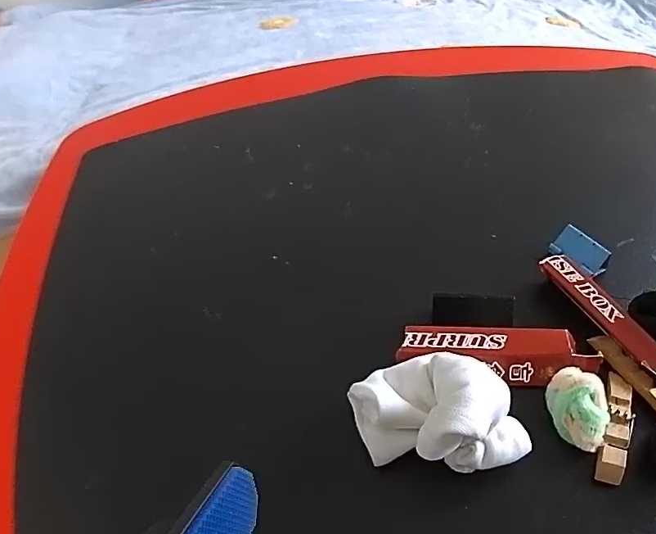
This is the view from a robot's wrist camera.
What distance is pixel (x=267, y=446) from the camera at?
0.208 meters
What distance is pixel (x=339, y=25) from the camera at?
0.789 meters
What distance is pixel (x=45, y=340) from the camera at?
0.271 meters
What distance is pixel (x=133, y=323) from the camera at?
0.270 meters
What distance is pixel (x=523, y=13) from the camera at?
0.838 meters
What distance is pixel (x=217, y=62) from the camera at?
0.713 meters
